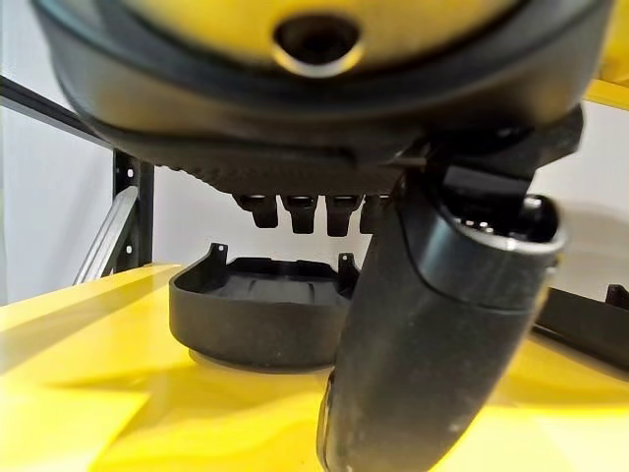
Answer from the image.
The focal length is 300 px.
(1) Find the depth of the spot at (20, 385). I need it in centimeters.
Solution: I'd say 12.9 centimeters.
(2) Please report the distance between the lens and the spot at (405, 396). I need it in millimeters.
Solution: Looks like 63 millimeters.
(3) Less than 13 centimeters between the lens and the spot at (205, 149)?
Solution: yep
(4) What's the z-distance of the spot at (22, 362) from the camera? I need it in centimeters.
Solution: Approximately 14.4 centimeters.
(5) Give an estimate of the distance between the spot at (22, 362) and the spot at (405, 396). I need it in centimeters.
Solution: Roughly 18.7 centimeters.
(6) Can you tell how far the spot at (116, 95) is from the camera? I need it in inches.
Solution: Roughly 2.0 inches from the viewpoint.
